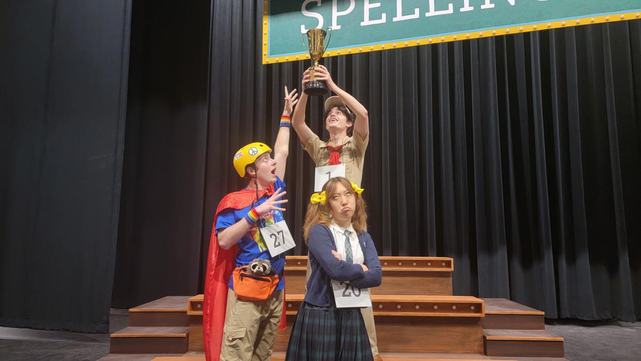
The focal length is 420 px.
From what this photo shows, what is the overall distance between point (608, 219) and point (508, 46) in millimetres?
1929

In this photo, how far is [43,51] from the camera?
12.4 feet

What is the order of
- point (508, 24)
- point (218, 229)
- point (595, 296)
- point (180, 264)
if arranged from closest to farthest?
point (218, 229), point (508, 24), point (595, 296), point (180, 264)

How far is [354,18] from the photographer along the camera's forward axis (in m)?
3.47

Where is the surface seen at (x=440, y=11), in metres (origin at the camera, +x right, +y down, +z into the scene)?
(0.95, -1.33, 3.29)

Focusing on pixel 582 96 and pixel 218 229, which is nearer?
pixel 218 229

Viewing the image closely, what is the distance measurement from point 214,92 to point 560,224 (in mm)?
3645

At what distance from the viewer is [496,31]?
3.15m

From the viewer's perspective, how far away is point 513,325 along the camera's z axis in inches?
109

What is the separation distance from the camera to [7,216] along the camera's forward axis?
3.62 metres

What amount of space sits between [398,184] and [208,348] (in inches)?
110

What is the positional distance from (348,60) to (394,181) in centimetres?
147

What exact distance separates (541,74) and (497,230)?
1633 millimetres

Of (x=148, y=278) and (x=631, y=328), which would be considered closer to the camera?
(x=631, y=328)

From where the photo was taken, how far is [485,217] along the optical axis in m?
3.99

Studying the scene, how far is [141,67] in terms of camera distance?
16.2ft

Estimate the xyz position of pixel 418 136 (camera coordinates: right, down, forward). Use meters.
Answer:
(1.01, -0.45, 4.28)

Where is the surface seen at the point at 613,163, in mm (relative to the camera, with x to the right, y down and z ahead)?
(2630, -153, 3750)

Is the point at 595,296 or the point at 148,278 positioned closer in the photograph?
the point at 595,296

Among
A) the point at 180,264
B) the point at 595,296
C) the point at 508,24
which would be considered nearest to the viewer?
the point at 508,24

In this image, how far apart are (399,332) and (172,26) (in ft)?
14.2

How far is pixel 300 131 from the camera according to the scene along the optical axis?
7.66ft

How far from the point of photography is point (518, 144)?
161 inches
